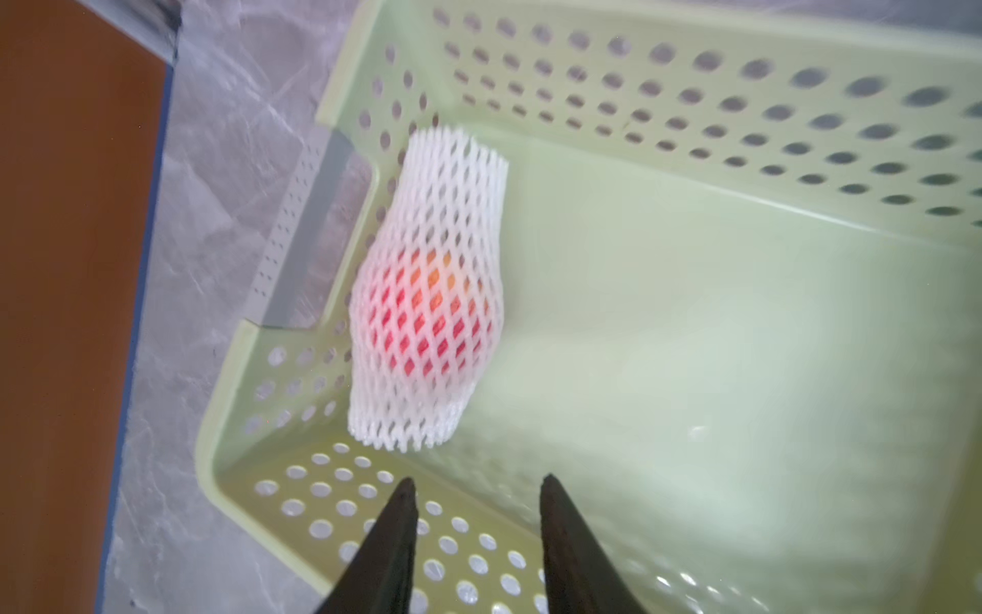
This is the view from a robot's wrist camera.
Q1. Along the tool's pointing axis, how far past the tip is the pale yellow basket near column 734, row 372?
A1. About 2.7 inches.

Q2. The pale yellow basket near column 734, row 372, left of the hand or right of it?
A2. Right.

